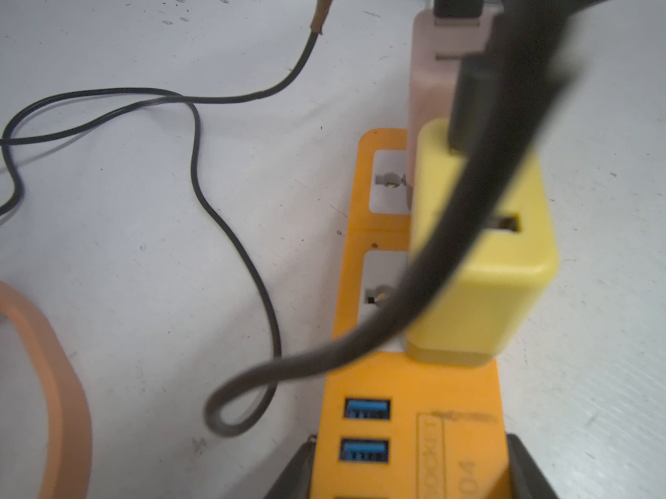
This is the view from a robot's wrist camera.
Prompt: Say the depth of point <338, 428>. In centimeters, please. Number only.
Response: 8.8

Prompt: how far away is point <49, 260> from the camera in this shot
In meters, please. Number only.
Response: 0.169

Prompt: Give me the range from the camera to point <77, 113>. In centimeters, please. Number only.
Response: 22.9

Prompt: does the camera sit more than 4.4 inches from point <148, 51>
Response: yes

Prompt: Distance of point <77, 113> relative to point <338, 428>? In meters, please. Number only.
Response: 0.258

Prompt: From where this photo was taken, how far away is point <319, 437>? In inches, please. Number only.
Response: 3.4

